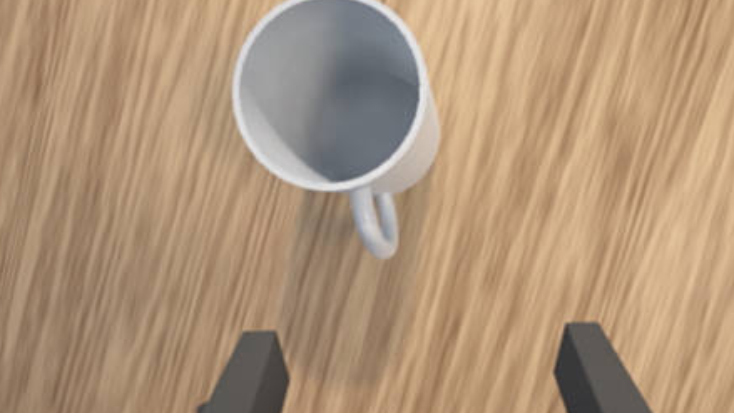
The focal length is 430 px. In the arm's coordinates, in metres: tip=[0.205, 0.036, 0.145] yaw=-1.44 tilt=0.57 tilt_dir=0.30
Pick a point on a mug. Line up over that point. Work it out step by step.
Mug: pixel (338, 104)
Spot straight below the gripper: (446, 258)
Offset right in the image ≈ -0.070 m
Offset up in the image ≈ 0.106 m
Image right, in the arm's axes = (cos(yaw), sin(yaw)) = (cos(-1.44), sin(-1.44)) = (0.130, -0.991)
Image up, in the arm's axes = (-sin(yaw), cos(yaw)) = (0.991, 0.130)
Move = offset right · image right + offset up · image up = -0.070 · (0.130, -0.991) + 0.106 · (0.991, 0.130) = (0.096, 0.083) m
Goal = tip + move = (0.205, 0.036) + (0.096, 0.083) = (0.301, 0.119) m
Distance to move = √(0.096² + 0.083²) = 0.127 m
Lined up before moving (within 0.02 m)? 0.127 ≥ 0.02, so no
